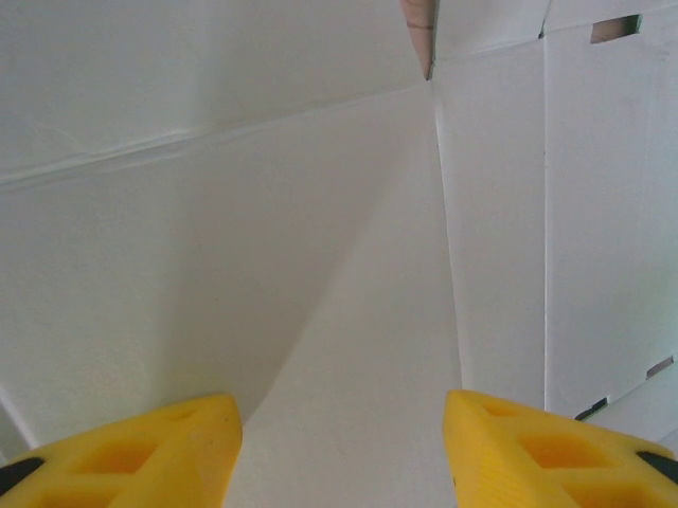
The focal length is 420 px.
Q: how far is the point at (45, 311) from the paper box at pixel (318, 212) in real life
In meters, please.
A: My estimate is 0.052 m.
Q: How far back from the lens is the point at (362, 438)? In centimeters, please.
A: About 10.8 cm from the camera.
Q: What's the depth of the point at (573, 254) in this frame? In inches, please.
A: Its depth is about 4.8 in.
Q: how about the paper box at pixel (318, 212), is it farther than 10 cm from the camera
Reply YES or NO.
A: NO
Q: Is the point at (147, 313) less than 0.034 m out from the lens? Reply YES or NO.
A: NO
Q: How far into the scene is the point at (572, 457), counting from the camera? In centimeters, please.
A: 6.9 cm or so.
